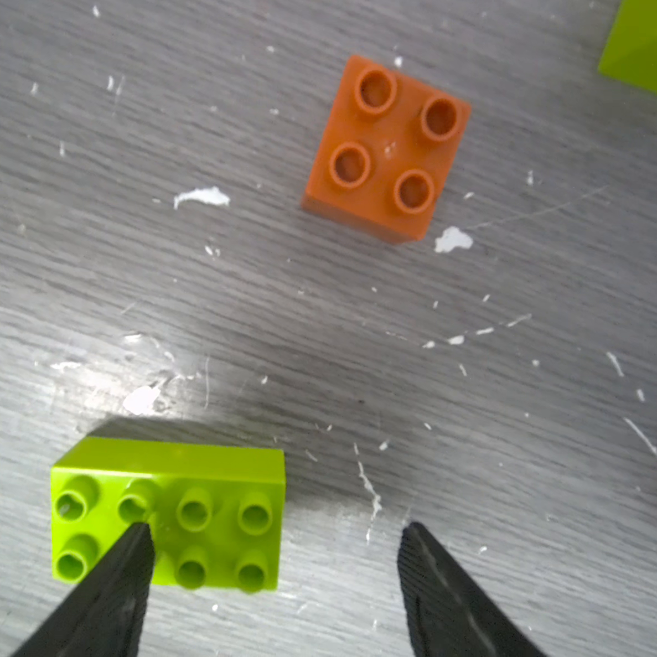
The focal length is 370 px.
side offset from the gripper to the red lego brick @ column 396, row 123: right: 2.5 cm
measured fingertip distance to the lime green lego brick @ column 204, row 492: 2.4 cm
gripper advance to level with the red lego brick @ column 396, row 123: 3.4 cm
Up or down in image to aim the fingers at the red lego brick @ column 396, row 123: up
